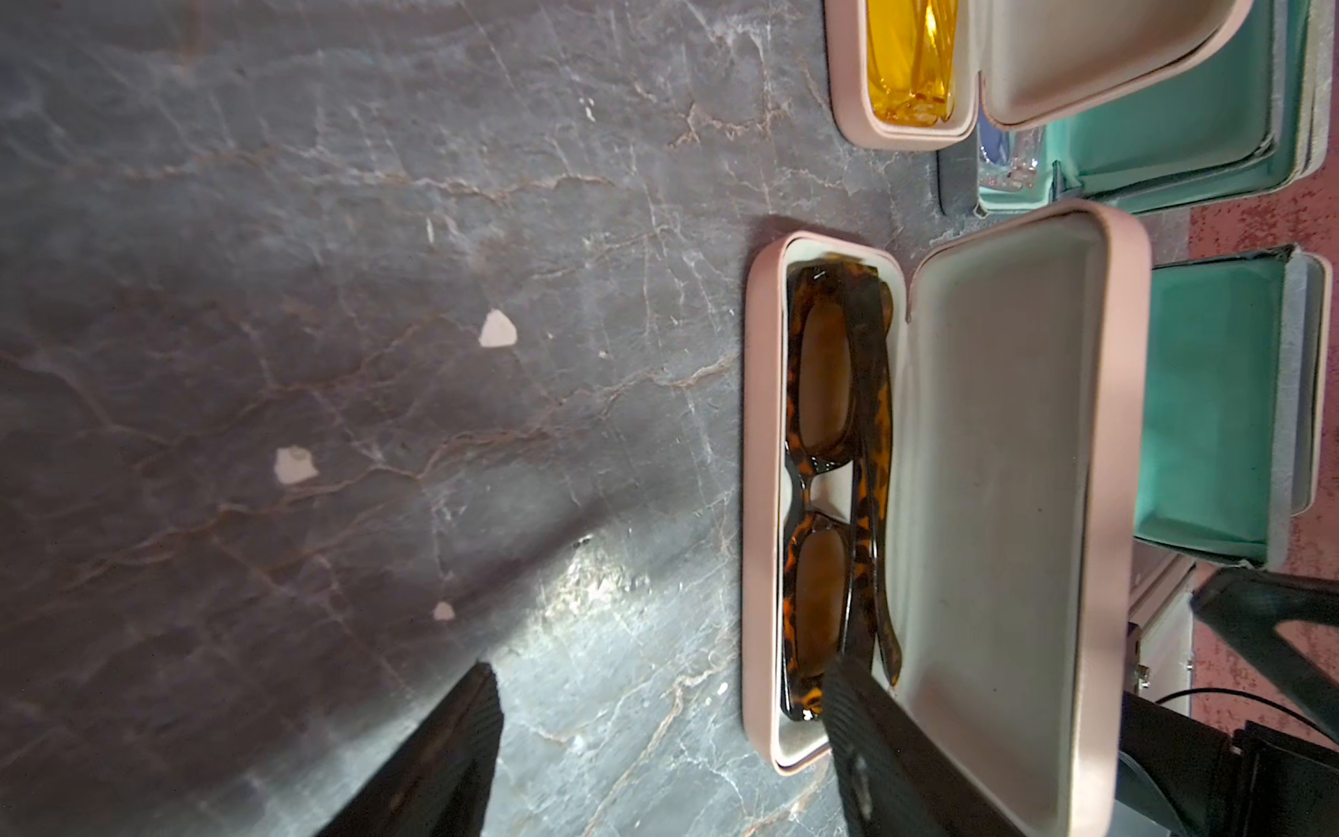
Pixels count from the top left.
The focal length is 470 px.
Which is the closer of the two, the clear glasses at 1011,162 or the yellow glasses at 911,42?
The yellow glasses is nearer.

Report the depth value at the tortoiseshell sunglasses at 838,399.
Looks like 0.160 meters.

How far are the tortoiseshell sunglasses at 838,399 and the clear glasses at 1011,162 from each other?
Somewhere around 0.144 meters.

